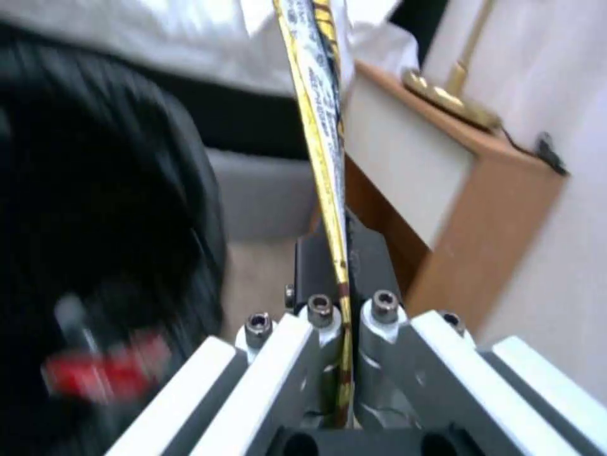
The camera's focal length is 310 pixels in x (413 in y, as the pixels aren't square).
Query: What is the depth value of the point at x=582, y=166? I need it in centimetres. Reply in plain English.
Result: 64.9 centimeters, roughly.
Query: Which of the point at x=253, y=145 and the point at x=408, y=236 is the camera farther from? Reply in plain English.
Result: It's the point at x=408, y=236.
Query: The point at x=460, y=246 is less than 28 centimeters from camera, true? Yes or no?
Result: no
